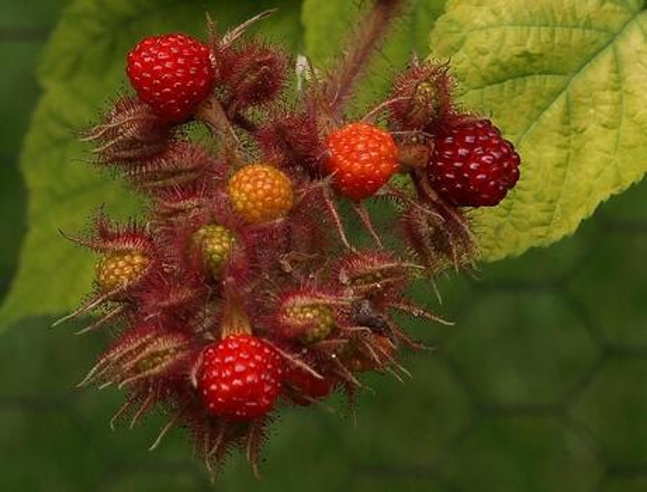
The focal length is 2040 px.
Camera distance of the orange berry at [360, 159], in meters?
Roughly 0.237 m
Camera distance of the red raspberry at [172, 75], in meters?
Roughly 0.245 m
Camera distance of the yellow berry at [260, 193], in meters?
Roughly 0.233 m
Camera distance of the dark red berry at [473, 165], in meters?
Roughly 0.243 m
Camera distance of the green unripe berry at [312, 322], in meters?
Roughly 0.233 m
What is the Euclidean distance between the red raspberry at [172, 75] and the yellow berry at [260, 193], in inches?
Roughly 0.9 in
